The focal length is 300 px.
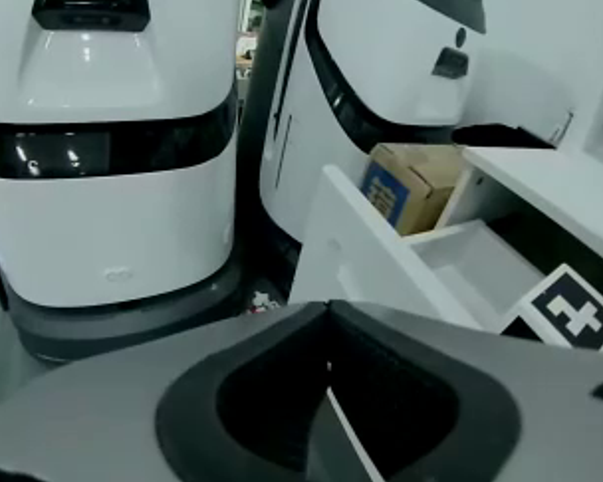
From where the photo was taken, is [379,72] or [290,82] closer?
[379,72]

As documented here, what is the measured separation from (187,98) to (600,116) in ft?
2.794

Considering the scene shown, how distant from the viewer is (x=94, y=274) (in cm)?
56.7

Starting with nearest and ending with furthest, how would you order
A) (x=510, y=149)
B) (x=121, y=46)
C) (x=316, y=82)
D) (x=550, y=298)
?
(x=550, y=298)
(x=121, y=46)
(x=510, y=149)
(x=316, y=82)

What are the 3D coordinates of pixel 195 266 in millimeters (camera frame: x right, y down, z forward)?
(-245, 65, 697)

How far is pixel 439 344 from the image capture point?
0.075m

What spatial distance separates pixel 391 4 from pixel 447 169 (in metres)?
0.386

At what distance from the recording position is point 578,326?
14.4 centimetres

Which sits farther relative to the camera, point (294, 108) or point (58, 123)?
point (294, 108)

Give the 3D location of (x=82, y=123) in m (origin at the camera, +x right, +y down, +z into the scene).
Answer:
(-0.343, -0.160, 0.385)

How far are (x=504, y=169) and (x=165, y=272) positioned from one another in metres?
0.661

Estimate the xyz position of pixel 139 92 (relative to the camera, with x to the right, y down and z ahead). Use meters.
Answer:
(-0.256, -0.215, 0.395)

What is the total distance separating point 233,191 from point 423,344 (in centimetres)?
67.0

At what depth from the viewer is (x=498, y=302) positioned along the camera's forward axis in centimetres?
42.1

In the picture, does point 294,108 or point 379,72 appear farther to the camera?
point 294,108

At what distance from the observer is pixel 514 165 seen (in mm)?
337

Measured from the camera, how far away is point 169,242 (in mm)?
605

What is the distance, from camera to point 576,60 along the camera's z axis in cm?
52.9

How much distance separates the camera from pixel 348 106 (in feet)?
2.087

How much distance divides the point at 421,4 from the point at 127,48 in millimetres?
587

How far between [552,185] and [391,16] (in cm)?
47.7

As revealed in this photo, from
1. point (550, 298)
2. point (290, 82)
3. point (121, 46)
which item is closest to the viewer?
point (550, 298)

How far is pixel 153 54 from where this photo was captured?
1.216 ft
